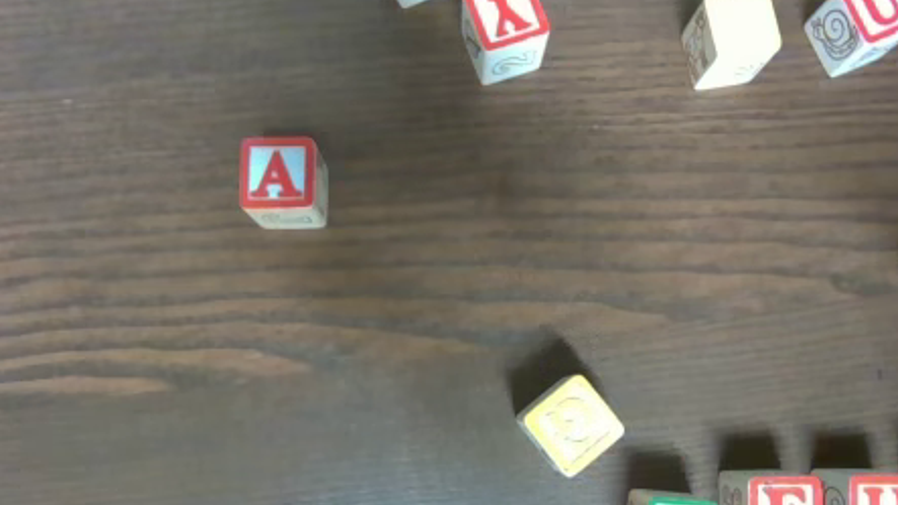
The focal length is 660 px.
Quick check: width of the yellow-faced cube at [570, 424]? Measure in mm. Use a full sentence.

The physical width of the yellow-faced cube at [570, 424] comes out to 31 millimeters.

What's the depth to the yellow-faced cube at [570, 424]? Measure in mm. Use a full sentence.

The yellow-faced cube at [570, 424] is at a depth of 260 millimeters.

